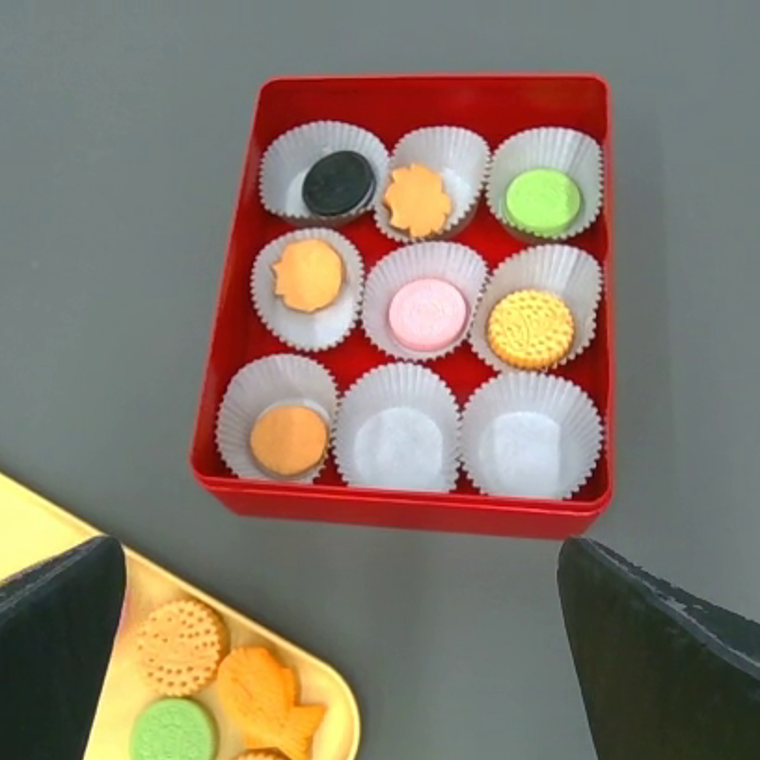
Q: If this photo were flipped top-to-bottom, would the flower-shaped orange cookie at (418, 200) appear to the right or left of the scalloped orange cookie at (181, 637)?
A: right
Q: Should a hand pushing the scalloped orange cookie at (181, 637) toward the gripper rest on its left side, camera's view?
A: yes
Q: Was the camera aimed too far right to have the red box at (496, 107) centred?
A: no
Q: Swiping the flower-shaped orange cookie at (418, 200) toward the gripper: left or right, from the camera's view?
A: left
